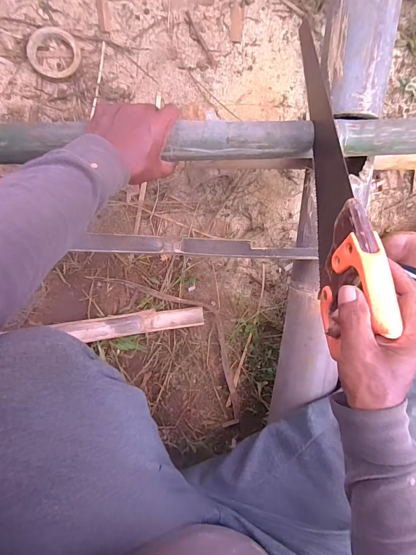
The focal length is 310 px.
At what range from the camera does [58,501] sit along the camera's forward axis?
189mm

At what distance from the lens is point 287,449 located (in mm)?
448

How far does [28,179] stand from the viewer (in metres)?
0.271

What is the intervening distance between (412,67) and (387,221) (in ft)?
1.096

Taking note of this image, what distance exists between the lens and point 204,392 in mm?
585

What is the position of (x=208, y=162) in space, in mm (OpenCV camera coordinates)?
(1, -182, 492)

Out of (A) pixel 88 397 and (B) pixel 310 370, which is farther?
(B) pixel 310 370

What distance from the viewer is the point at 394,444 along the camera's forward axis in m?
0.268

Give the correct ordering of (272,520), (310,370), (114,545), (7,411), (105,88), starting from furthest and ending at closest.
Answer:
1. (105,88)
2. (310,370)
3. (272,520)
4. (114,545)
5. (7,411)

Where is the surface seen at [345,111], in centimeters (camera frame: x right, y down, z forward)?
(19.0, -22.8, 42.7)

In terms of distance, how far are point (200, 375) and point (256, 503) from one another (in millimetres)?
222

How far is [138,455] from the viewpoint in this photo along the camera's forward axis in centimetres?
24.9

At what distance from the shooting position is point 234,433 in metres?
0.599

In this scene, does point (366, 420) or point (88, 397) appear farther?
point (366, 420)

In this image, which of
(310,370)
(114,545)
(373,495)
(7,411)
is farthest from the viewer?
(310,370)

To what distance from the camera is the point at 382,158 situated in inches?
21.90

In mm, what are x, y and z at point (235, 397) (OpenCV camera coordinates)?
(52, 227, 587)

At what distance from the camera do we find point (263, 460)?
0.442 metres

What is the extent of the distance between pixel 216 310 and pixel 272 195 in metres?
0.248

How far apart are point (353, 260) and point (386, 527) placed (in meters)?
0.235

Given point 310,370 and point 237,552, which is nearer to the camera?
point 237,552

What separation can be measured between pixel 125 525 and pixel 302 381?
325 millimetres

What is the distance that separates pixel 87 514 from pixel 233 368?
41.1 centimetres
